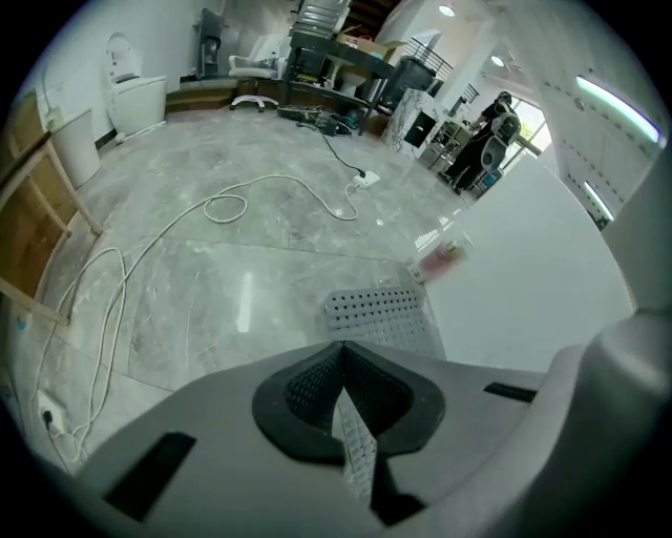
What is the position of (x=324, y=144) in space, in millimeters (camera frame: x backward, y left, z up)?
(-1024, 109, 910)

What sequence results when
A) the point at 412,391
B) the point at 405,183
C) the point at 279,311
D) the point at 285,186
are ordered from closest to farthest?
the point at 412,391
the point at 279,311
the point at 285,186
the point at 405,183

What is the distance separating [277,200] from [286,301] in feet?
1.29

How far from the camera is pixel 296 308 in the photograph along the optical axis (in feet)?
1.28

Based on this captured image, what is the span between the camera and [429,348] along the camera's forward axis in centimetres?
45.6

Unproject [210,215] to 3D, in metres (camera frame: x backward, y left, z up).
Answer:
(-0.429, 0.427, 0.163)

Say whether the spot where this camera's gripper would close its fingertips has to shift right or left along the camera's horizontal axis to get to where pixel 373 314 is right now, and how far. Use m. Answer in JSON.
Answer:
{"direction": "right", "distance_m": 0.091}

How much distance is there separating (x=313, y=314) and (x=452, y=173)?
264.8cm

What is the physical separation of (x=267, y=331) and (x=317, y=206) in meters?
0.49

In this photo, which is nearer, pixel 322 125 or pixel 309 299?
pixel 309 299

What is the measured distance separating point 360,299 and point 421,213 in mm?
795

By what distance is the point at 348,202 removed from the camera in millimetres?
700

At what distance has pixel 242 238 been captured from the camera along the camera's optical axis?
1.421 feet

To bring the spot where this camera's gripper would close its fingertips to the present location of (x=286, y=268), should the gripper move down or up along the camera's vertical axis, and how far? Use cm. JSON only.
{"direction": "up", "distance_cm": 4.4}

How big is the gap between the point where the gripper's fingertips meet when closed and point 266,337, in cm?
30.7

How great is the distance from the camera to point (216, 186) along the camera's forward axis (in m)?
0.50

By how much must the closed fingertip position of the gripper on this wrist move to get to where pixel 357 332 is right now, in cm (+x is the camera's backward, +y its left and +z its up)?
(-29.6, -4.1, -12.9)

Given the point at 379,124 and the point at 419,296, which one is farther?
the point at 379,124

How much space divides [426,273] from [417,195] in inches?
32.09

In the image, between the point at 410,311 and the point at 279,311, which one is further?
the point at 410,311

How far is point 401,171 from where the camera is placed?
49.97 inches

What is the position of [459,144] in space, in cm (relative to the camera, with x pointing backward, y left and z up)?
(-179.4, -191.3, 192.7)

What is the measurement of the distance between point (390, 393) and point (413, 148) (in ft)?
8.11

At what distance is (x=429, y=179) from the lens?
1.57m

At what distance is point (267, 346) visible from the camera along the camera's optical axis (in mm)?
322

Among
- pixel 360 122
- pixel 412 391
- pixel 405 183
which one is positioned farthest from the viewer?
pixel 360 122

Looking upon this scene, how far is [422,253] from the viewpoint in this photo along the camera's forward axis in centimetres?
60.8
